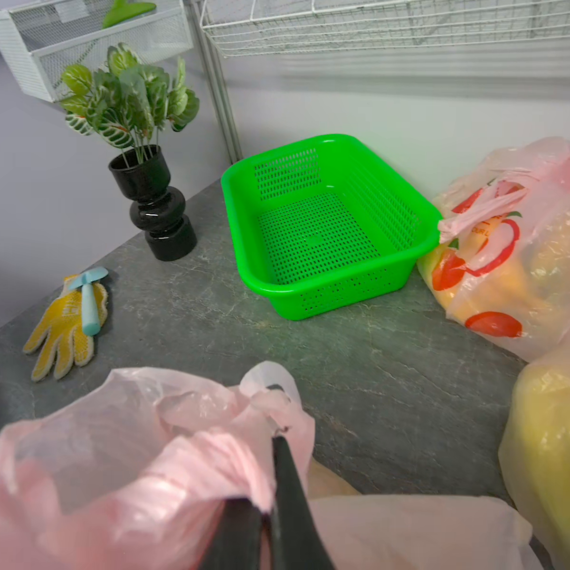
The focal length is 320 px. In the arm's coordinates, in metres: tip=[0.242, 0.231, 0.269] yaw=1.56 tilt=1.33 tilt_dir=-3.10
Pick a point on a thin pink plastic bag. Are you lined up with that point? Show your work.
Thin pink plastic bag: pixel (548, 214)
Going straight down, the gripper lands at: (263, 459)
Gap right in the image ≈ 0.265 m
Gap up in the image ≈ 0.243 m
Image right, in the arm's axes = (cos(yaw), sin(yaw)) = (cos(1.56), sin(1.56)) = (0.011, 1.000)
Image up, in the arm's axes = (-sin(yaw), cos(yaw)) = (-1.000, 0.011)
Move = gap right * image right + gap up * image up = 0.265 * (0.011, 1.000) + 0.243 * (-1.000, 0.011) = (-0.240, 0.268) m
New position = tip + move = (0.242, 0.231) + (-0.240, 0.268) = (0.002, 0.499) m
Distance to move = sqrt((-0.240)^2 + 0.268^2) = 0.360 m
Lined up (within 0.02 m)? 0.360 >= 0.02, so no
